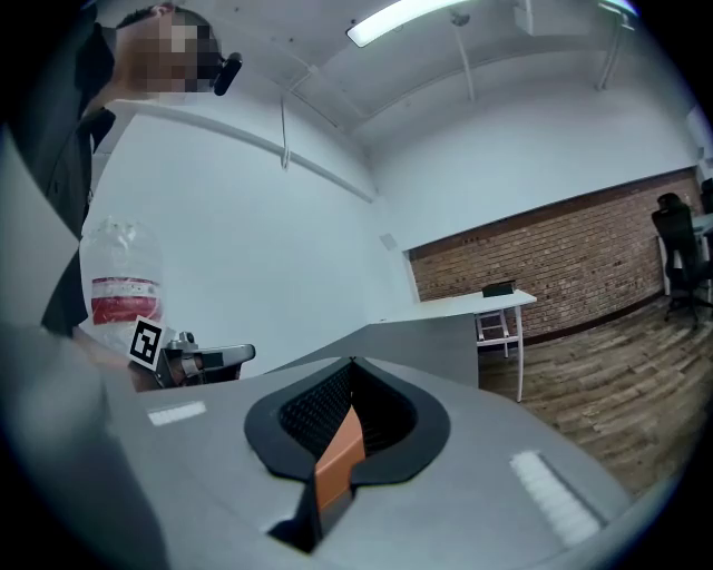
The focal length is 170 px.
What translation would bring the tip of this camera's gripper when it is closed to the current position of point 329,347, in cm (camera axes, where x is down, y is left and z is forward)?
(34.1, 14.5, 80.3)

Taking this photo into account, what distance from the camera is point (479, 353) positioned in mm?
1494

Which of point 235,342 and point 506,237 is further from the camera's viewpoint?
point 506,237

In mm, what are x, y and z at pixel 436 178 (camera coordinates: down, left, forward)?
(-1097, -878, 1590)

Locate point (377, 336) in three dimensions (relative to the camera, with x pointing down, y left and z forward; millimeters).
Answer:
(333, -120, 929)

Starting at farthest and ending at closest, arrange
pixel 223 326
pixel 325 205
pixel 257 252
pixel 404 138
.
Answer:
pixel 404 138, pixel 325 205, pixel 257 252, pixel 223 326

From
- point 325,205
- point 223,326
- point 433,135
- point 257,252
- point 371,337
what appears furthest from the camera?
point 433,135

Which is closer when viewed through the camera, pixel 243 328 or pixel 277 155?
pixel 243 328

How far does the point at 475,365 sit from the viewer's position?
0.381m

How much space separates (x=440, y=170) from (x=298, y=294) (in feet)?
6.196

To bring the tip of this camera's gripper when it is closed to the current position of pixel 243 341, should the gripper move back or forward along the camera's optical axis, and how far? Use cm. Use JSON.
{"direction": "forward", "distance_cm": 52.7}

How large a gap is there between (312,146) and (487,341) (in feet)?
6.474

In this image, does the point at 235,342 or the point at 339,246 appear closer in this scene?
the point at 235,342

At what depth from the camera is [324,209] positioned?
48.37 inches

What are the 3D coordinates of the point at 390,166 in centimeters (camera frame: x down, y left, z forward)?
(-142.1, -43.6, 188.5)

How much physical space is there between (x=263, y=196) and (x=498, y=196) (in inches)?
77.99

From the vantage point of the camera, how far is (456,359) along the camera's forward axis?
0.455 metres

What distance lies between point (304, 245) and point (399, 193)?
1.446 m

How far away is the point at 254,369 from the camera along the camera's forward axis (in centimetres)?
63.3

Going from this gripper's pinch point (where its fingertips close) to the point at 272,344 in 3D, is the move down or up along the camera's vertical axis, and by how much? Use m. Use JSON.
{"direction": "down", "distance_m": 0.264}

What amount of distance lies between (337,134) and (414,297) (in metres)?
2.101

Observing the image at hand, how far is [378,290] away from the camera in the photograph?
5.093ft

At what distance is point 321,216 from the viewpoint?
1.183 meters

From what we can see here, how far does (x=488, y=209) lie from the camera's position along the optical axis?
132.7 centimetres

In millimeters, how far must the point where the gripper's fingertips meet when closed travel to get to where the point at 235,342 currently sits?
746

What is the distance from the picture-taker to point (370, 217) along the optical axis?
1767mm

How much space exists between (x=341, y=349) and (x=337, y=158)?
1.686m
